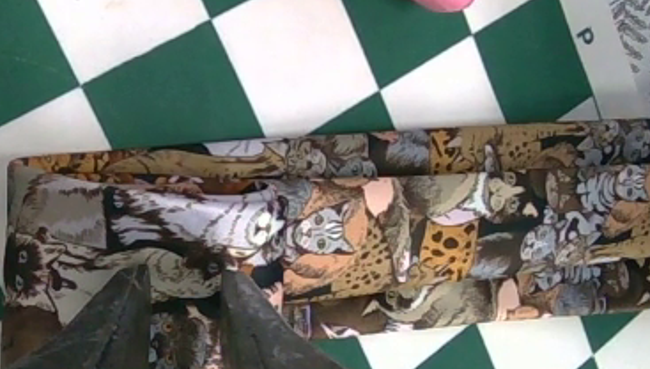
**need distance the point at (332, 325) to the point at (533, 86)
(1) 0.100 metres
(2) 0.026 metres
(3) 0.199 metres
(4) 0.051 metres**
(1)

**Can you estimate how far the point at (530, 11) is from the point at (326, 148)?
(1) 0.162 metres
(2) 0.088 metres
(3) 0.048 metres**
(2)

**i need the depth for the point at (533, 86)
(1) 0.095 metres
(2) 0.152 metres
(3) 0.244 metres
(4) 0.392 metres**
(3)

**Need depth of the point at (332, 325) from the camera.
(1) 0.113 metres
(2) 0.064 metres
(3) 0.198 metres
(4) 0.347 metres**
(3)

